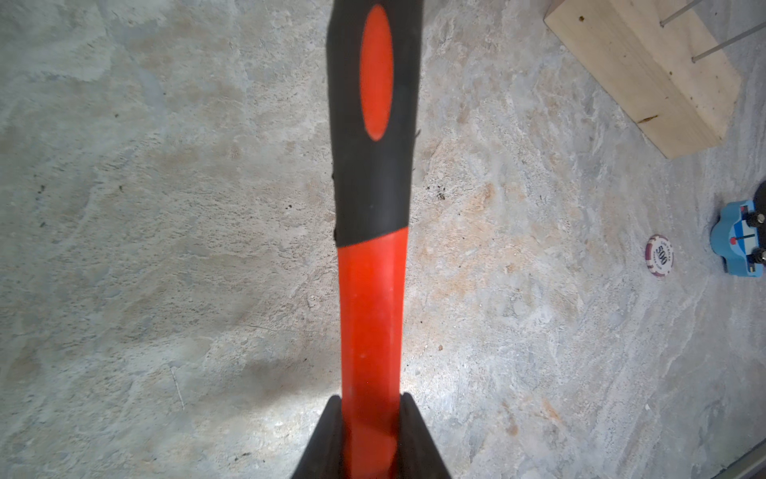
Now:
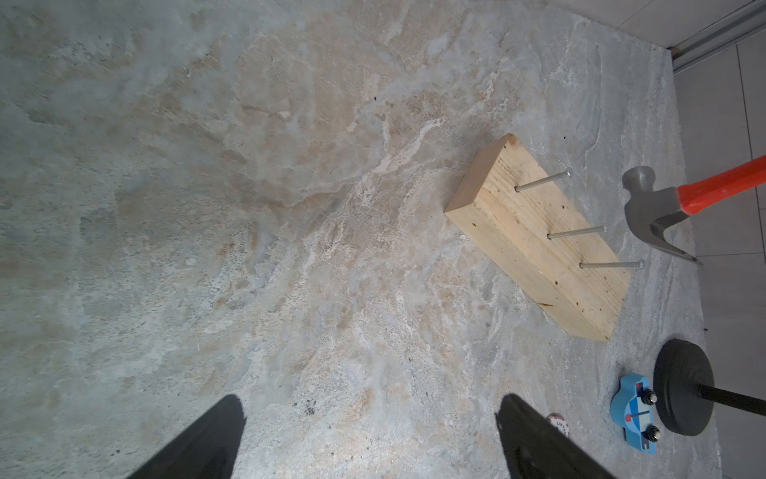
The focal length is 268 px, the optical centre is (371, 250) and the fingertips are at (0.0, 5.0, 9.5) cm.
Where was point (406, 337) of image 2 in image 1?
[518, 140]
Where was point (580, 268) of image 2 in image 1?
[692, 62]
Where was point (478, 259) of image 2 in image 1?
[577, 72]
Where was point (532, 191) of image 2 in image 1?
out of view
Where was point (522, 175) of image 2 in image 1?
out of view
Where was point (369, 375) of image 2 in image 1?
[489, 171]
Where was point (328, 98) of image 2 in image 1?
out of view
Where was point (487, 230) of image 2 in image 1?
[598, 18]
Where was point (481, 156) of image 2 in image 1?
out of view
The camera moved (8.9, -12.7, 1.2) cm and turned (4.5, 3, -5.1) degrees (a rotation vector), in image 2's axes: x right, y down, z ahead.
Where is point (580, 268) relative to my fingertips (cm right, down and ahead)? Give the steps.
Same point in image 1: (692, 62)
Lens distortion: small, but non-square pixels can throw off triangulation
Estimated depth ≈ 26.1 cm
Right of the camera ≈ 20.4 cm
Down from the camera ≈ 1.6 cm
From the fingertips = (right, down, depth) − fingertips = (20.4, 1.6, 26.1) − (0.0, 5.0, 9.5) = (20.4, -3.4, 16.6) cm
Between the fingers? no
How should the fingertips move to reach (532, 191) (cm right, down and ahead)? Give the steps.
Same point in image 1: out of view, so can't triangulate
Estimated depth ≈ 24.6 cm
Right of the camera ≈ 14.8 cm
Down from the camera ≈ -5.1 cm
From the fingertips = (right, down, depth) − fingertips = (14.8, -5.1, 24.6) − (0.0, 5.0, 9.5) = (14.8, -10.1, 15.1) cm
Between the fingers? no
